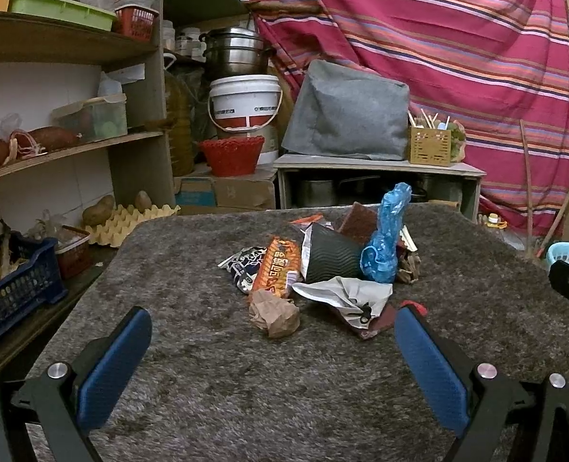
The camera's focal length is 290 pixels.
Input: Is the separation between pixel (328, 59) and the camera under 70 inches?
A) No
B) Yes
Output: B
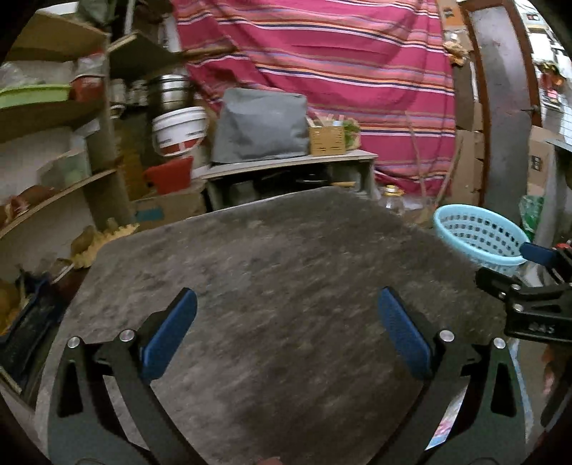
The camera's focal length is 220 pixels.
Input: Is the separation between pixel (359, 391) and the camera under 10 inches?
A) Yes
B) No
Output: A
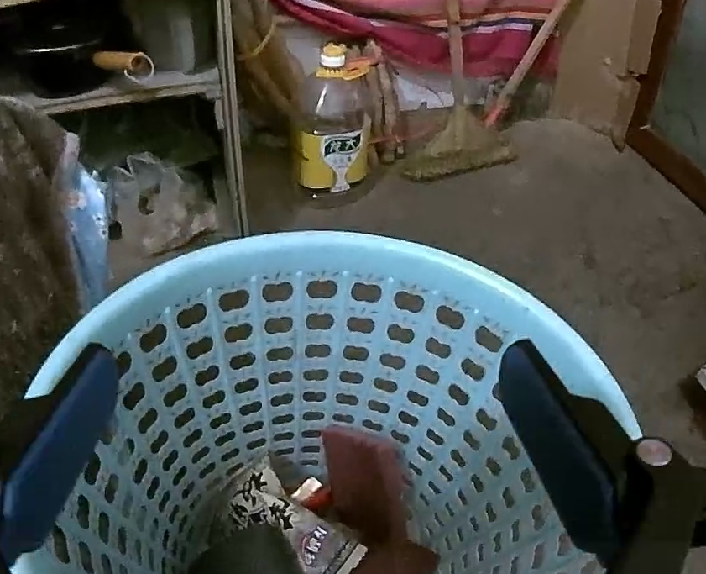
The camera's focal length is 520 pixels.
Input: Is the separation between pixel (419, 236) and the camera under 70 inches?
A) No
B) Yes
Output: B
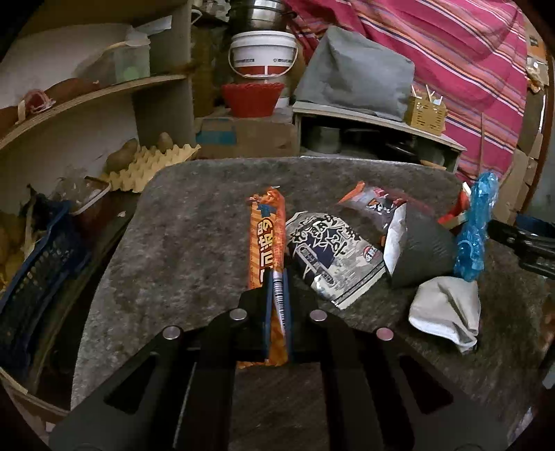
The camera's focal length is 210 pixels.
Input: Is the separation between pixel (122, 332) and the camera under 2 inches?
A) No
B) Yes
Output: A
